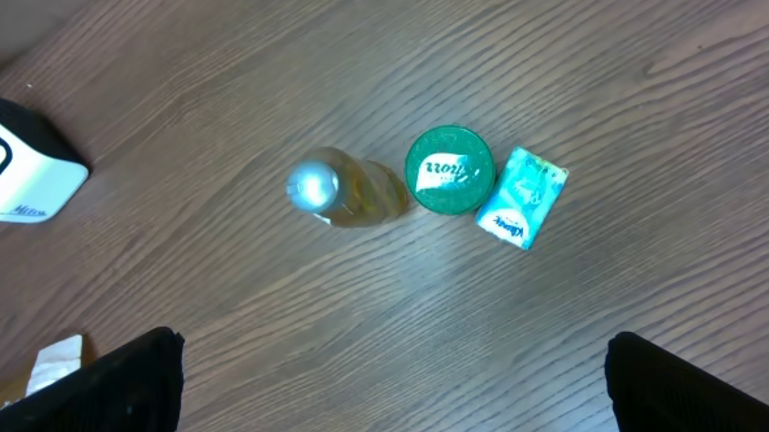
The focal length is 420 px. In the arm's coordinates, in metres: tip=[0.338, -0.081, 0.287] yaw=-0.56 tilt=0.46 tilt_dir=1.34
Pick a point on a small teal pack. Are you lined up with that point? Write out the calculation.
Small teal pack: pixel (514, 211)
Where the gripper would land: (457, 238)
Gap right in the image ≈ 0.047 m
Gap up in the image ≈ 0.026 m
Image right, in the arm's axes = (cos(yaw), sin(yaw)) = (cos(-0.56), sin(-0.56)) = (0.847, -0.531)
Image up, in the arm's axes = (-sin(yaw), cos(yaw)) = (0.531, 0.847)
Move = gap right · image right + gap up · image up = 0.047 · (0.847, -0.531) + 0.026 · (0.531, 0.847) = (0.054, -0.003) m
Goal = tip + move = (0.338, -0.081) + (0.054, -0.003) = (0.392, -0.084) m
Length of the move = √(0.054² + (-0.003)²) = 0.054 m
Lined up (within 0.02 m)? 0.054 ≥ 0.02, so no
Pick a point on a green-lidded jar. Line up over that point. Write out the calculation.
Green-lidded jar: pixel (450, 165)
Where the gripper would land: (457, 238)
Gap right in the image ≈ -0.002 m
Gap up in the image ≈ 0.059 m
Image right, in the arm's axes = (cos(yaw), sin(yaw)) = (cos(-0.56), sin(-0.56)) = (0.847, -0.531)
Image up, in the arm's axes = (-sin(yaw), cos(yaw)) = (0.531, 0.847)
Move = gap right · image right + gap up · image up = -0.002 · (0.847, -0.531) + 0.059 · (0.531, 0.847) = (0.030, 0.051) m
Goal = tip + move = (0.338, -0.081) + (0.030, 0.051) = (0.368, -0.030) m
Length of the move = √(0.030² + 0.051²) = 0.059 m
Lined up already (within 0.02 m)? 0.059 ≥ 0.02, so no
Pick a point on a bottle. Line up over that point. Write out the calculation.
Bottle: pixel (344, 188)
Where the gripper would land: (457, 238)
Gap right in the image ≈ -0.057 m
Gap up in the image ≈ 0.041 m
Image right, in the arm's axes = (cos(yaw), sin(yaw)) = (cos(-0.56), sin(-0.56)) = (0.847, -0.531)
Image up, in the arm's axes = (-sin(yaw), cos(yaw)) = (0.531, 0.847)
Move = gap right · image right + gap up · image up = -0.057 · (0.847, -0.531) + 0.041 · (0.531, 0.847) = (-0.027, 0.065) m
Goal = tip + move = (0.338, -0.081) + (-0.027, 0.065) = (0.311, -0.016) m
Length of the move = √((-0.027)² + 0.065²) = 0.070 m
Lined up already (within 0.02 m)? 0.070 ≥ 0.02, so no
